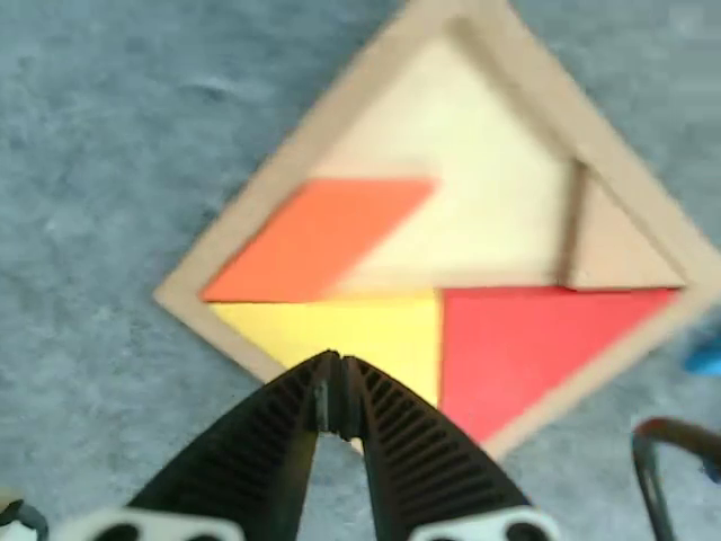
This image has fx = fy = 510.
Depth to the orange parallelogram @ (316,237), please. 14.2 cm, roughly.
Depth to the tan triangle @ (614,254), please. 14.2 cm, roughly.
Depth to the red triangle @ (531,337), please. 15.2 cm, roughly.
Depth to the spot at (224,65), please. 13.2 cm, roughly.
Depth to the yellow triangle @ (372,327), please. 15.2 cm, roughly.
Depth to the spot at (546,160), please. 13.9 cm, roughly.
